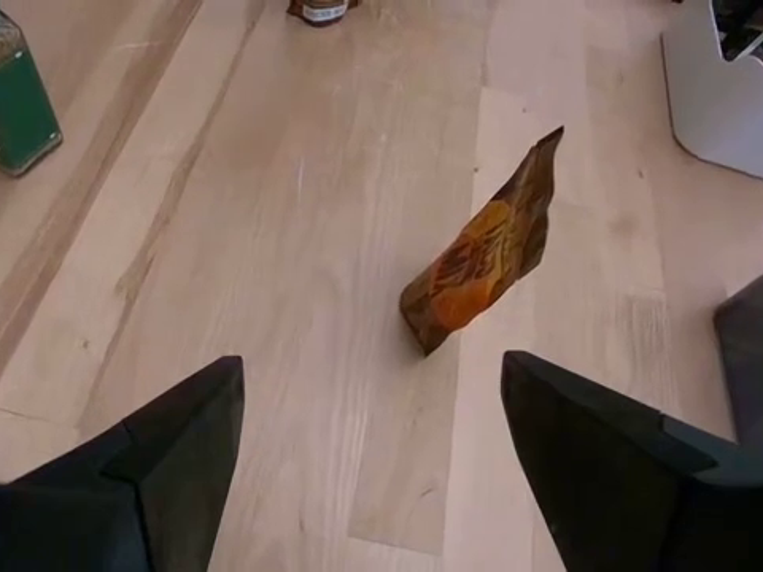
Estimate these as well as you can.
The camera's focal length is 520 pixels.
Prompt: need to line up on the white bin @ x=732, y=97, how much each way
Response: Right by 11.5 in, up by 2.2 in

Prompt: Checking alignment with the orange-brown packet @ x=495, y=253: does the arm go left or right?
Response: Right

Prompt: How far ahead of the fingertips is the orange-brown packet @ x=495, y=253, measured along the gripper's pointing direction?
Response: Around 5.2 in

Prompt: Suppose you drive the end effector forward by 20 in. Would you still come up short of the white bin @ x=732, y=97?
Response: No

